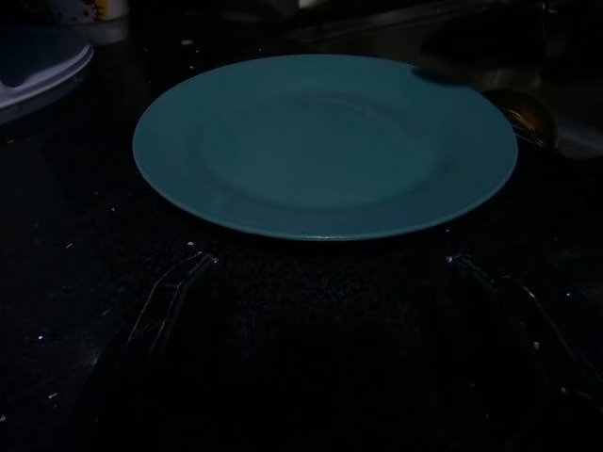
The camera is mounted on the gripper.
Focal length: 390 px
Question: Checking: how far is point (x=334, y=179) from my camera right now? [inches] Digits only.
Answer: 8.4

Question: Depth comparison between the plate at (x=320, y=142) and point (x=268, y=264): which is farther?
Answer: plate at (x=320, y=142)

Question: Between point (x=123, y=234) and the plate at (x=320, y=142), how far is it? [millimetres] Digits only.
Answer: 125

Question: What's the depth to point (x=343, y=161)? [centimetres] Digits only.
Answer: 22.6

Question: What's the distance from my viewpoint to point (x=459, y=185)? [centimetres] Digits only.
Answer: 19.3

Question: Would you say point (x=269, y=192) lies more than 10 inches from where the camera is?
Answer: Nope.

